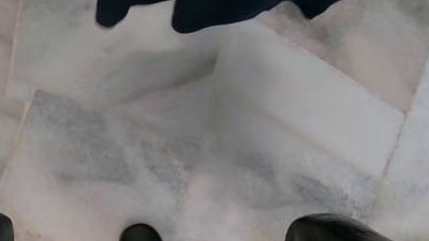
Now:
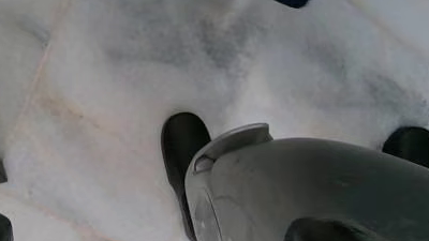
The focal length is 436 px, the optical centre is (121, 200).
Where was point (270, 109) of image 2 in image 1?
[213, 215]
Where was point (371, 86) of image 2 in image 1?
[298, 185]
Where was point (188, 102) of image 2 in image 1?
[138, 214]
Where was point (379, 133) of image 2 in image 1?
hidden
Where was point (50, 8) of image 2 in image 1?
[4, 141]
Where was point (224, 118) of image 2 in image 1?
[173, 226]
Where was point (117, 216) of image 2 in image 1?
out of view
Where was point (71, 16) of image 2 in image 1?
[23, 147]
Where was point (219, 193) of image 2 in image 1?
out of view
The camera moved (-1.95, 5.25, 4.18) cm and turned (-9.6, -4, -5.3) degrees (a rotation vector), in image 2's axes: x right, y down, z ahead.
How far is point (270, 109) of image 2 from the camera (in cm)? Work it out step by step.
In image 1: (213, 215)
Lens distortion: small
With the camera's turn undone = (213, 215) rotated by (9.6, 4, 5.3) degrees = (248, 151)
Disparity in y = 151 - 109 = 42 px
Pixels from centre = 151 - 200 = -49 px
Depth = (focal length * move down - pixels from centre * move ahead) / disparity = (436 * 5.25 - (-49) * 4.18) / 42 = (2289 - (-204.82)) / 42 = 2493.82 / 42 = 59.4 cm
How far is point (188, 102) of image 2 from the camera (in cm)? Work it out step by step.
In image 1: (138, 214)
Lens distortion: small
With the camera's turn undone = (138, 214) rotated by (9.6, 4, 5.3) degrees = (171, 144)
Disparity in y = 144 - 102 = 42 px
Pixels from centre = 144 - 200 = -56 px
Depth = (focal length * move down - pixels from centre * move ahead) / disparity = (436 * 5.25 - (-56) * 4.18) / 42 = (2289 - (-234.08)) / 42 = 2523.08 / 42 = 60.1 cm
